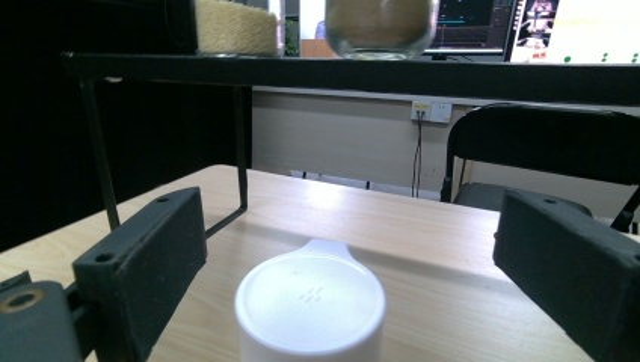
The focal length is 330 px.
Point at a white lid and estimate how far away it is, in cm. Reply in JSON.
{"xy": [311, 303], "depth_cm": 12.5}
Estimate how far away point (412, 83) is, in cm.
16.0
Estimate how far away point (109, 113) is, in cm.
125.1
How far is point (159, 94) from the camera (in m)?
1.430
